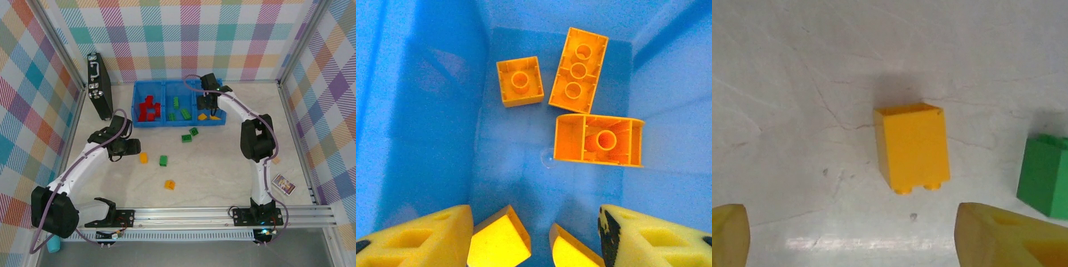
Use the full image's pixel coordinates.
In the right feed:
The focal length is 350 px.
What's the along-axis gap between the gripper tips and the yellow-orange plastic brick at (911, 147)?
3.1 inches along the approach axis.

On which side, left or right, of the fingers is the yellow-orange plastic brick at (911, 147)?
right

